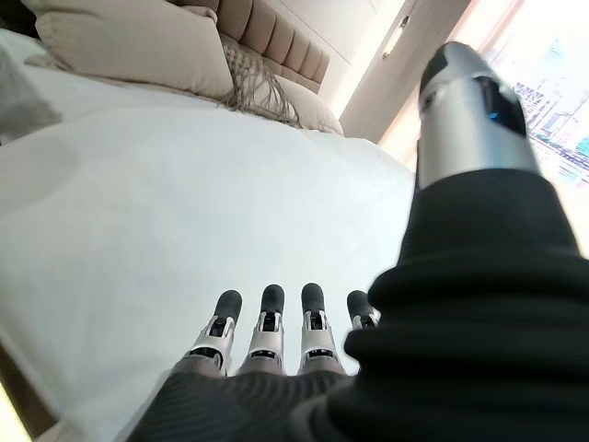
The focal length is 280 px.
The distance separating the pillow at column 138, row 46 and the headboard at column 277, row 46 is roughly 40.4 inches.
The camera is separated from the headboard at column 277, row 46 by 63.9 inches.
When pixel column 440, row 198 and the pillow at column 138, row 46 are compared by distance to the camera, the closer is pixel column 440, row 198.
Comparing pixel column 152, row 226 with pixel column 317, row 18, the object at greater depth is pixel column 317, row 18.
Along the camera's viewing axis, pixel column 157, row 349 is 11.2 inches out.
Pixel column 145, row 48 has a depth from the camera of 32.2 inches.
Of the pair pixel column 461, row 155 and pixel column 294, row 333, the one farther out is pixel column 294, row 333.
